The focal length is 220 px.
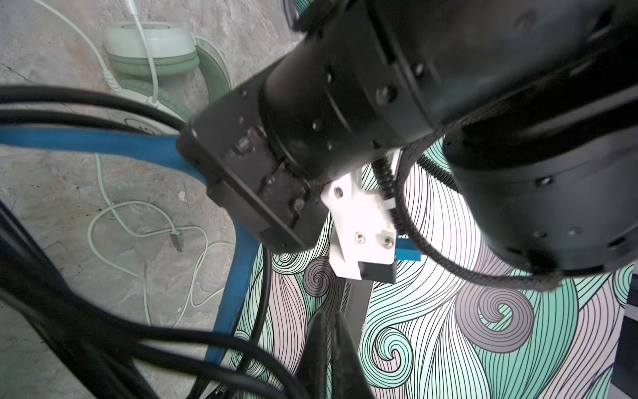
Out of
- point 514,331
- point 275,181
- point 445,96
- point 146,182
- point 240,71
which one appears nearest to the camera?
point 445,96

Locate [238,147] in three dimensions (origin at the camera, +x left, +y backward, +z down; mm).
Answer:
(33, -84, -17)

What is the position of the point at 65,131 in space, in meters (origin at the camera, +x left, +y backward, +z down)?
(0.111, -0.095, -0.026)

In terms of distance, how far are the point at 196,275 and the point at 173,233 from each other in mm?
142

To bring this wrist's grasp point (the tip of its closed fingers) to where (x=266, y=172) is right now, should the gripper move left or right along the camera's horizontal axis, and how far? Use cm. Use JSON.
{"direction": "left", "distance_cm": 2.4}

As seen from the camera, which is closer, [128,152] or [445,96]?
[445,96]

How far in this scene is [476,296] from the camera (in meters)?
0.589

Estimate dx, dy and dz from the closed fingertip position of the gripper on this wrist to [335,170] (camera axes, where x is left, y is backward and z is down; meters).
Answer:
(-0.005, -0.005, -0.061)

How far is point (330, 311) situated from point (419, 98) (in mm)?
717

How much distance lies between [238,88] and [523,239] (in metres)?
0.126

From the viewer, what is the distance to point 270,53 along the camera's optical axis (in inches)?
23.80

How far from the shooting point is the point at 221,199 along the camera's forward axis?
0.089m

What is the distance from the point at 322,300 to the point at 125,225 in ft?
1.736

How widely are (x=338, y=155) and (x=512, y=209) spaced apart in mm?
67

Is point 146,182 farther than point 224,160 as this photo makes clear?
Yes

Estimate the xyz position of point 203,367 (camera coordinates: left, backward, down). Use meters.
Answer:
(0.047, -0.085, 0.061)

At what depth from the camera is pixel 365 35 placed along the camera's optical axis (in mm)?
67

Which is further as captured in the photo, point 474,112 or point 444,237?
point 444,237

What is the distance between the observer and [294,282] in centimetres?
73.0

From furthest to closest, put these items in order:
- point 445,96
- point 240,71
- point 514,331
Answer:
point 514,331, point 240,71, point 445,96

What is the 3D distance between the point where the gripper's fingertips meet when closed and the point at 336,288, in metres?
0.635

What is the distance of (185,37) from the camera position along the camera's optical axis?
296 millimetres

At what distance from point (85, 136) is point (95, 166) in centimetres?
30.6

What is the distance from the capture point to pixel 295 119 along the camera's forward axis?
0.088 meters

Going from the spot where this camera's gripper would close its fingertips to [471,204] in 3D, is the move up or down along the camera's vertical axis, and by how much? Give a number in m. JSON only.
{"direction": "up", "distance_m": 0.047}

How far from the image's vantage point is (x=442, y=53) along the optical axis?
0.201ft

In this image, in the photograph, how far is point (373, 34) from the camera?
66 millimetres
